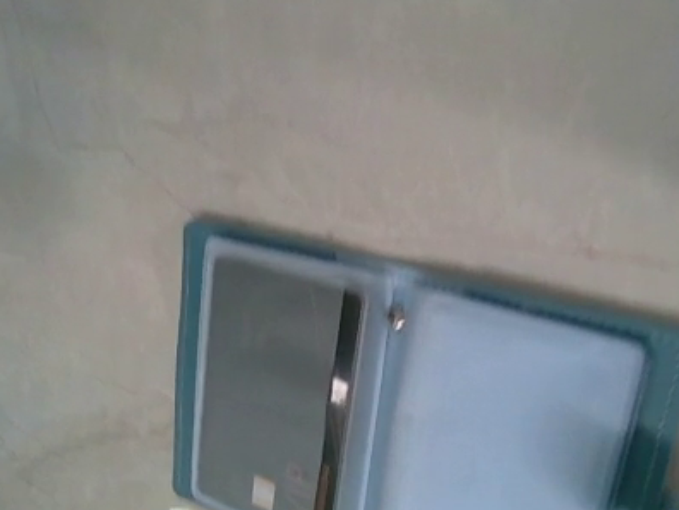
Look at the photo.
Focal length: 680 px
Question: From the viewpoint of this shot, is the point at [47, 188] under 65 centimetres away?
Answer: yes

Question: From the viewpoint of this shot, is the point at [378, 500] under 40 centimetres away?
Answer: yes

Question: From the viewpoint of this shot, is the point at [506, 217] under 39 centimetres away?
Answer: yes

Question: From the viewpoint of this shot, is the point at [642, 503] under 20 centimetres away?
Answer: yes

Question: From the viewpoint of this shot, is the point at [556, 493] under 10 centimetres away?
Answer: no

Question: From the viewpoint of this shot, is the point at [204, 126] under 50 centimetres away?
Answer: yes

